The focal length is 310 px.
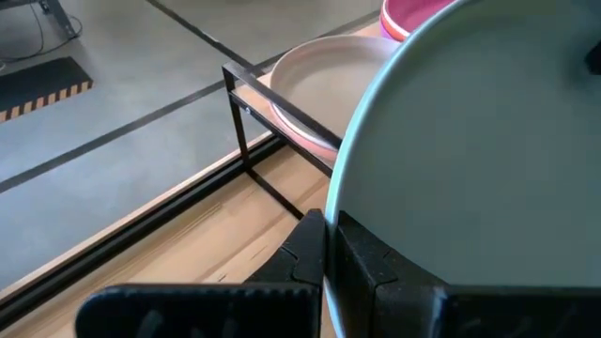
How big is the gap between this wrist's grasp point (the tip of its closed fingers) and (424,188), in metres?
0.045

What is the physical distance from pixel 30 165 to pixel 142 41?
1.334 meters

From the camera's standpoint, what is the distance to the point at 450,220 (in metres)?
0.131

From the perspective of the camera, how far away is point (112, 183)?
58.36 inches

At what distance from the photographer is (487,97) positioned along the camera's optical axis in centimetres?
12.4

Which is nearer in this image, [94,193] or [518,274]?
[518,274]

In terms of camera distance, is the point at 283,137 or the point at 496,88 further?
the point at 283,137

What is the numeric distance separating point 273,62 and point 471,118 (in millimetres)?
2317

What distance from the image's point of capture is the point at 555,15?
0.390ft

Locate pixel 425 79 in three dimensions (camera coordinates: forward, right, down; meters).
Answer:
(0.115, 0.047, -0.035)

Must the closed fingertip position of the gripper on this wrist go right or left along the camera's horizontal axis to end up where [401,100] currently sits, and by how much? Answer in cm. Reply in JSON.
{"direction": "right", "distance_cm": 2.7}

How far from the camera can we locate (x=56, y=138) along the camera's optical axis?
1.676 metres

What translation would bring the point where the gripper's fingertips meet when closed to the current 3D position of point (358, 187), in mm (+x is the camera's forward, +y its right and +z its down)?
(4, 11, -13)

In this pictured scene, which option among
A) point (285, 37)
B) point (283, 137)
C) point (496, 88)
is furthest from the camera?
point (285, 37)

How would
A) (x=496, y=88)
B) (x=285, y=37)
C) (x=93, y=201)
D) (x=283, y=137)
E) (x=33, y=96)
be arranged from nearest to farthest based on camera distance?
(x=496, y=88), (x=283, y=137), (x=93, y=201), (x=33, y=96), (x=285, y=37)

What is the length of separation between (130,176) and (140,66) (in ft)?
3.538

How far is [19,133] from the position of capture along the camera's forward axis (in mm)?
1687

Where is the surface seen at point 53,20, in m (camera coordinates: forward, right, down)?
(2.507, -2.069, -1.261)

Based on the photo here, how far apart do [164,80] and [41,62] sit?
941 mm

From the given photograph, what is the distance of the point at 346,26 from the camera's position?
271.6 centimetres

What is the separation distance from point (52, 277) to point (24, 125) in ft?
6.467

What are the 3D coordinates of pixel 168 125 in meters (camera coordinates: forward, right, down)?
(1.778, -0.785, -0.271)

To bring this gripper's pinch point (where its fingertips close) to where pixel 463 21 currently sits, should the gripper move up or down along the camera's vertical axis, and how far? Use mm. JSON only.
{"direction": "up", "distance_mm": 74}

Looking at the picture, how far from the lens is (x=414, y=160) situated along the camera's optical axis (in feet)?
0.396

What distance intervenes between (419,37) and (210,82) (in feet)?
7.115

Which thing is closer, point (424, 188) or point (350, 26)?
point (424, 188)

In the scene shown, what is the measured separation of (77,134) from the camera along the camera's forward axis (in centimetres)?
170.4
